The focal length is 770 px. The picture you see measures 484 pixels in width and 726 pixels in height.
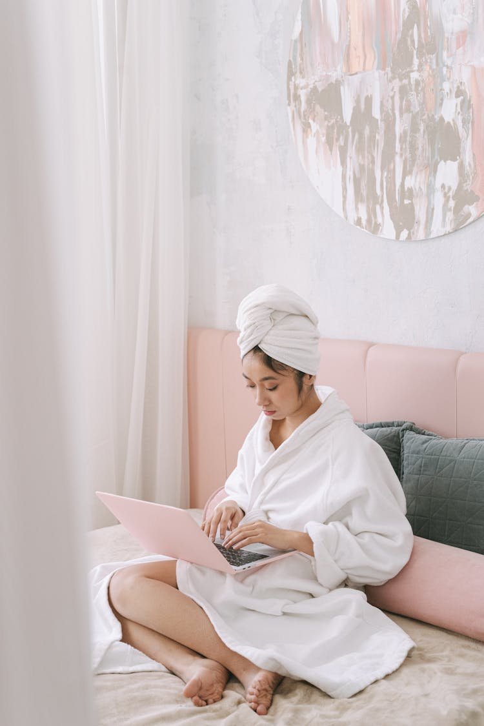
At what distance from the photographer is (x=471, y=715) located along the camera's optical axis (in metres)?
1.26

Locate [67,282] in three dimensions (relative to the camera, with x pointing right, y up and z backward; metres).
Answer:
(-0.13, 0.06, -0.58)

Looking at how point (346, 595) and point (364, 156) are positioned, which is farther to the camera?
point (364, 156)

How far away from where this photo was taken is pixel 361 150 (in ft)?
7.34

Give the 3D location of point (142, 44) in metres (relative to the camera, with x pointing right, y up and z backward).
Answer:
(-0.34, 1.10, -2.65)

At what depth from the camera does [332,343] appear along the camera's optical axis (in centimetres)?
229

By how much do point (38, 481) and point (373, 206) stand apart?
5.98ft

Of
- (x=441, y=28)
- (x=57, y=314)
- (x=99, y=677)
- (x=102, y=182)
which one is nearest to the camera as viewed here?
(x=57, y=314)

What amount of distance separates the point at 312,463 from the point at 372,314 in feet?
2.20

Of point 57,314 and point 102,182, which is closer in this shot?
point 57,314

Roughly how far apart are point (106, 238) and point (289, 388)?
1.10m

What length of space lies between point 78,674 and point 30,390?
22 cm

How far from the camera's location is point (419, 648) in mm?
1531

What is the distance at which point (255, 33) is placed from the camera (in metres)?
2.58

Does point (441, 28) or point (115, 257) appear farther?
point (115, 257)

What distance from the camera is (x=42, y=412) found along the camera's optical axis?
567 millimetres

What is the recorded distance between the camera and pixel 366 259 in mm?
2291

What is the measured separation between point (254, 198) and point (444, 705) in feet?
5.94

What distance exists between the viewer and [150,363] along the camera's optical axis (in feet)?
9.18

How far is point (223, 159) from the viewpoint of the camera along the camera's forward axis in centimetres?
277

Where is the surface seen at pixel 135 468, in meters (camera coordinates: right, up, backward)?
(-0.38, -0.37, -2.71)

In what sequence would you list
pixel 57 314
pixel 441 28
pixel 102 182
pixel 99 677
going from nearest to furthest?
pixel 57 314 < pixel 99 677 < pixel 441 28 < pixel 102 182

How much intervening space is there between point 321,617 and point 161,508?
397 millimetres
